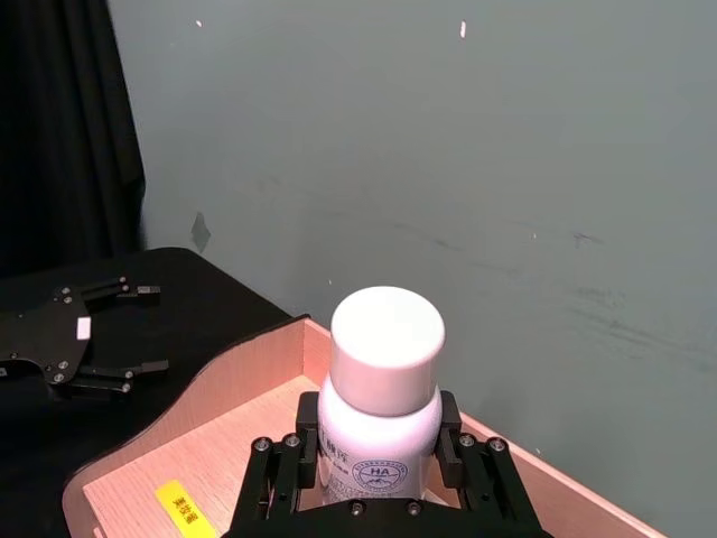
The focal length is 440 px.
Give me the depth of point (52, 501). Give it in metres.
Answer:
0.343m
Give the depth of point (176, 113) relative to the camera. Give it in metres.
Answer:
0.733m
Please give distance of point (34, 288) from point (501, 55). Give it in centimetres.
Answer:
69.1cm
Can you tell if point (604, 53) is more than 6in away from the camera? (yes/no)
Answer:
yes
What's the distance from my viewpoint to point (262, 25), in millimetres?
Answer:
526mm
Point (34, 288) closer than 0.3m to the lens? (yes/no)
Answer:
no
